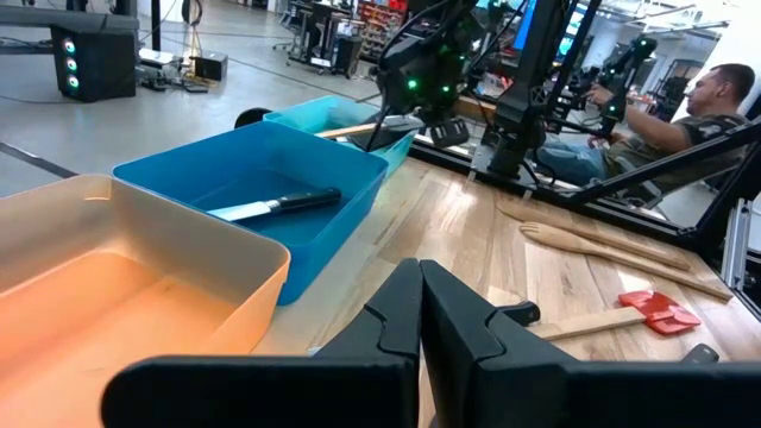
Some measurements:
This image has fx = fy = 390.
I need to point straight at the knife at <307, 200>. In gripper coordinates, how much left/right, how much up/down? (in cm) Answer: Left 10.4 centimeters and down 8.6 centimeters.
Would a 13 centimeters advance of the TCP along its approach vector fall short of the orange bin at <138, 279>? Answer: Yes.
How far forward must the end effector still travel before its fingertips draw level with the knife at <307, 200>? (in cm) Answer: ~35.4 centimeters.
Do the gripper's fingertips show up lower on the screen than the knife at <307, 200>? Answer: Yes.
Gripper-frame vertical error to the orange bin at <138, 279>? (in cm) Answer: Down 9.6 centimeters.
